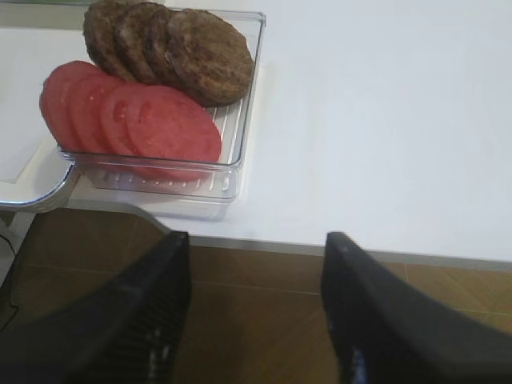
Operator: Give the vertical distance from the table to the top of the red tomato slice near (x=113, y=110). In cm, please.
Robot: 5.4 centimetres.
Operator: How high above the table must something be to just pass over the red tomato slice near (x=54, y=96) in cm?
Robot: 7.5 centimetres.
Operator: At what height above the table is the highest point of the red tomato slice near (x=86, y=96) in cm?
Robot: 6.7 centimetres.
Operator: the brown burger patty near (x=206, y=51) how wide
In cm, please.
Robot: 8.6 centimetres.
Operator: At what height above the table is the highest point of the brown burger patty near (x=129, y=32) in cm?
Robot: 7.1 centimetres.
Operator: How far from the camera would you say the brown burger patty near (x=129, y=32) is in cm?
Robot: 33.2 centimetres.
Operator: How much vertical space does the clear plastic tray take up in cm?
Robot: 4.6 centimetres.
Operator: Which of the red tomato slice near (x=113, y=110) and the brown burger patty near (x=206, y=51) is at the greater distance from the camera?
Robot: The brown burger patty.
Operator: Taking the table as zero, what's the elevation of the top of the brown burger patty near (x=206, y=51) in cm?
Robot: 6.9 centimetres.
